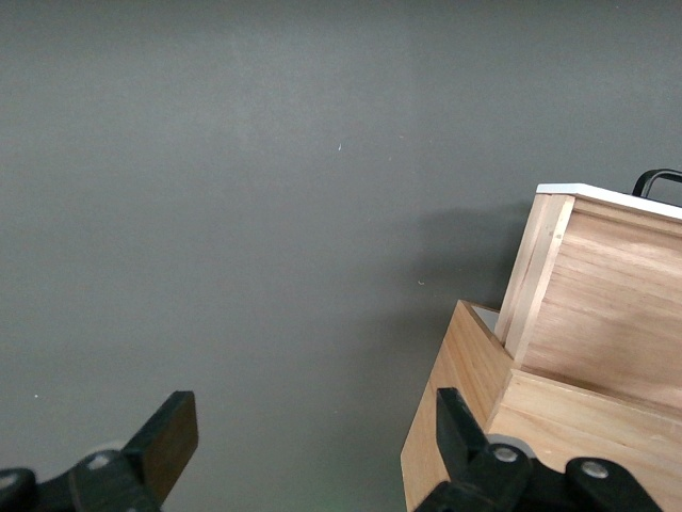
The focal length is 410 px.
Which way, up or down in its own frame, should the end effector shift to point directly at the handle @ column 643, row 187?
It's up in the gripper's frame.
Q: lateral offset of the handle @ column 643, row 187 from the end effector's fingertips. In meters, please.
About 0.282 m to the right.
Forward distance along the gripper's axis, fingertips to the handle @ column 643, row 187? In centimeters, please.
I'd say 21.9 cm.
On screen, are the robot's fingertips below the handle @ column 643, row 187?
Yes.
